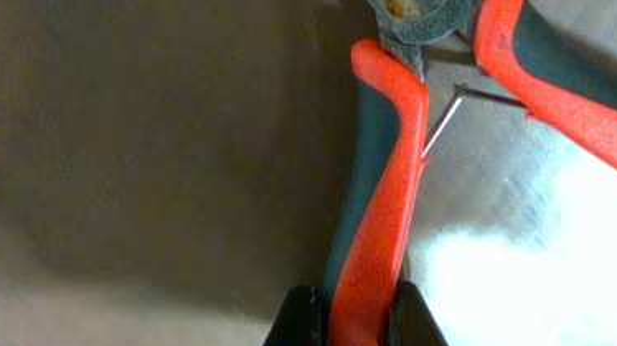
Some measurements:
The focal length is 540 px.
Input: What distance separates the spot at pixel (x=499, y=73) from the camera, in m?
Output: 0.073 m
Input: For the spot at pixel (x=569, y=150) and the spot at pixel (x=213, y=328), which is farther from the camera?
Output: the spot at pixel (x=213, y=328)
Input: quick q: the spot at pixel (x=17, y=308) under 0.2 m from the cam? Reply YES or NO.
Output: YES
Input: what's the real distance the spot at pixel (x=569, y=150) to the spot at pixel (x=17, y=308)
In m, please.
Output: 0.105 m
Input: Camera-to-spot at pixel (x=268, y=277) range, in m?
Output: 0.100 m
